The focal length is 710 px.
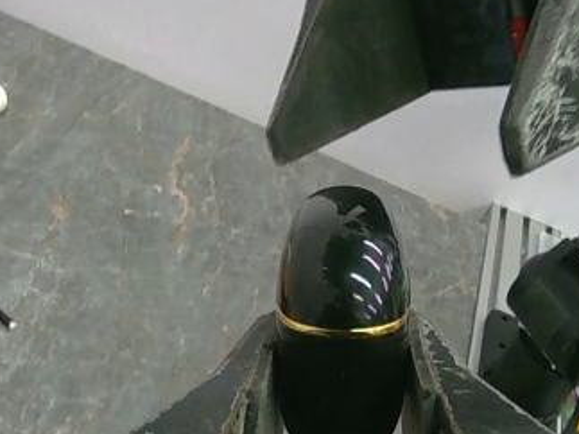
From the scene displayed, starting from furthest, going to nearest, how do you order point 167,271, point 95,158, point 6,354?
point 95,158 → point 167,271 → point 6,354

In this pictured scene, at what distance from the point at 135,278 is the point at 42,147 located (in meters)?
0.181

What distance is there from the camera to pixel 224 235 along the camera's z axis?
640 mm

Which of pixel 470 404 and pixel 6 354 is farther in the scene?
pixel 6 354

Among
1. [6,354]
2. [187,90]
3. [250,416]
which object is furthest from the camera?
[187,90]

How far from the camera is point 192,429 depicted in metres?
0.089

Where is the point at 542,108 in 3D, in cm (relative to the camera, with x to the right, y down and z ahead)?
(5.5, -2.4, 15.0)

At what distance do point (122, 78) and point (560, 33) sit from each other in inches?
27.91

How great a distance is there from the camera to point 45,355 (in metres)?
0.487

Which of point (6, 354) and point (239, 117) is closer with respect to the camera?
point (6, 354)

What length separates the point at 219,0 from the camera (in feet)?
2.631

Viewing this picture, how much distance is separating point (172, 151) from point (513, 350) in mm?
384

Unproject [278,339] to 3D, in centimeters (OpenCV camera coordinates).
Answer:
(-0.2, 2.2, 12.4)

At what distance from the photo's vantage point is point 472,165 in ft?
2.652

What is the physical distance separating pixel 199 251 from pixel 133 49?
0.357 metres

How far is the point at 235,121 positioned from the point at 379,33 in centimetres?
57.0

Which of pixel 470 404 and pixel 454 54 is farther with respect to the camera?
pixel 454 54

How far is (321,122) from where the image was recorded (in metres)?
0.231

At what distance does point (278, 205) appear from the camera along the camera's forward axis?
702 mm

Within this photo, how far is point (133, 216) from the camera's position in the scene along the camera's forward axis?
62.5 centimetres

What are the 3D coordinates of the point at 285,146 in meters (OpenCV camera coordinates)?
(-0.001, -0.022, 0.223)

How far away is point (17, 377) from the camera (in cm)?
46.7

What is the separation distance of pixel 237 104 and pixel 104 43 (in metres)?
0.176
